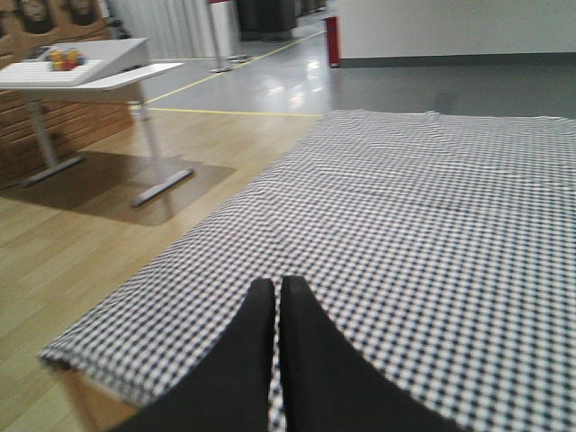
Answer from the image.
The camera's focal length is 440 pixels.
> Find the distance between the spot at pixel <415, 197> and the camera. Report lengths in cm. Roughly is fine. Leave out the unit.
112
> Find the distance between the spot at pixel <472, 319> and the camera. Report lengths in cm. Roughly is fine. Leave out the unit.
72
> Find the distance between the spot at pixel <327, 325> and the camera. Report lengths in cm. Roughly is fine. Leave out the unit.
10
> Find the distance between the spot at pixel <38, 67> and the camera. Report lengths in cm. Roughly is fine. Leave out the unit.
260
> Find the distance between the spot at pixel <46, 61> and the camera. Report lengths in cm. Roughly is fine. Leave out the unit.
263
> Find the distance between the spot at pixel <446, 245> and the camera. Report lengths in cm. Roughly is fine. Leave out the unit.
92
